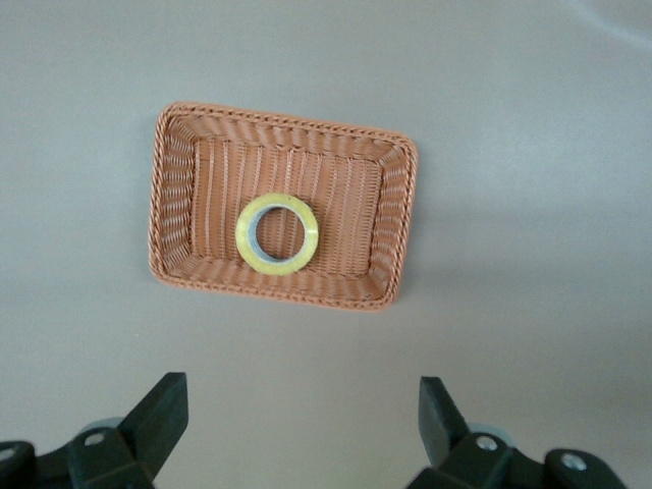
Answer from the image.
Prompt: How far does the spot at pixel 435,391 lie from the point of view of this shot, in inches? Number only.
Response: 5.3

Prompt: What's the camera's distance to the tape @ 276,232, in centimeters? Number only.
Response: 59.2

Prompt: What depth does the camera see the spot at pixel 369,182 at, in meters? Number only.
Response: 0.581

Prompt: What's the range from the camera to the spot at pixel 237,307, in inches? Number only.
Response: 23.9

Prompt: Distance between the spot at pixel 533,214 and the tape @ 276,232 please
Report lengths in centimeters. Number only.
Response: 38.8

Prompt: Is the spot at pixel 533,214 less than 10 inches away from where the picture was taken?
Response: No.

